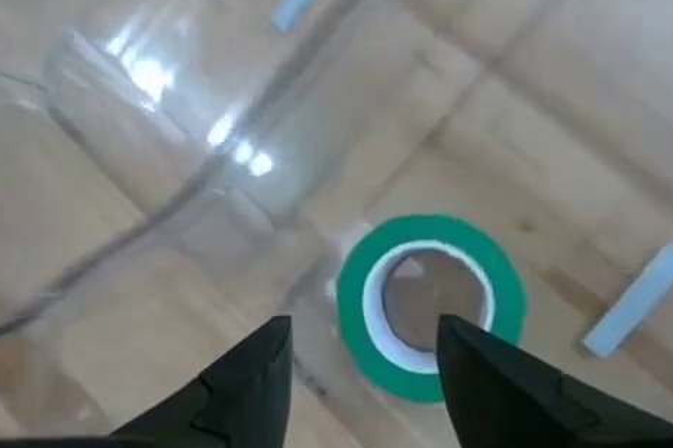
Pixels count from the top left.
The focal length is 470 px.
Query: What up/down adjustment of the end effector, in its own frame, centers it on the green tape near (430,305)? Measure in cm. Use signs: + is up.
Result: -2.7
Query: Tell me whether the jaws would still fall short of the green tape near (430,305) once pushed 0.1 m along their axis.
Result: no
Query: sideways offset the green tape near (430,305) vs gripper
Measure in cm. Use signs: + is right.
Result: +3.0
